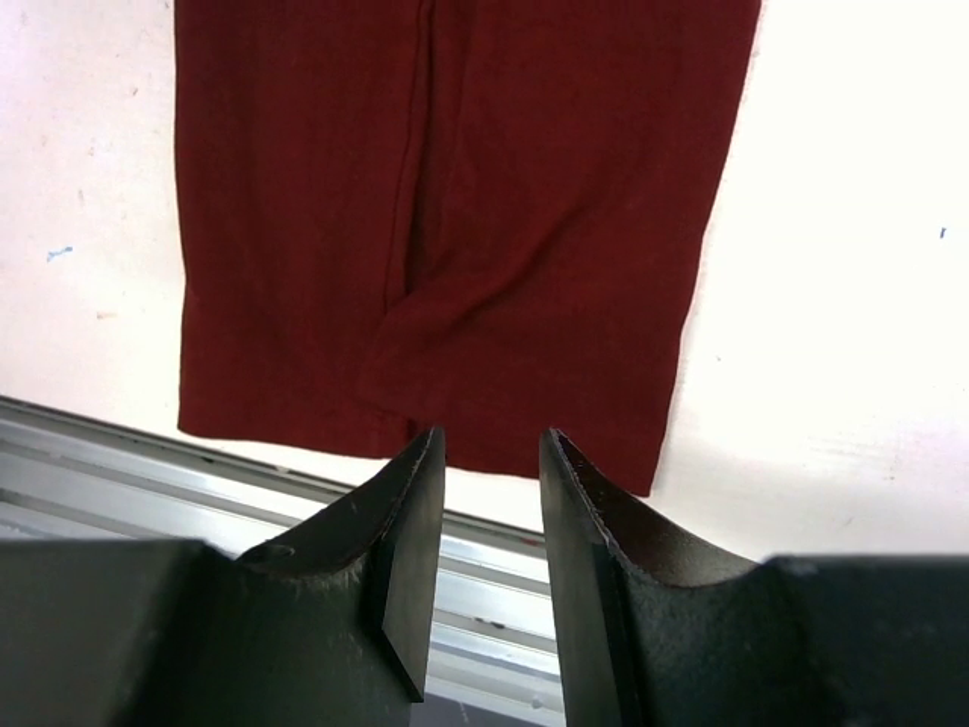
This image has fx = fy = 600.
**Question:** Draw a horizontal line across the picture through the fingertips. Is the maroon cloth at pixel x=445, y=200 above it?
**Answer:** yes

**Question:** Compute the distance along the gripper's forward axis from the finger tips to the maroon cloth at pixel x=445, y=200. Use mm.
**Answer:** 130 mm

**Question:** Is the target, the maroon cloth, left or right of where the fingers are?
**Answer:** left

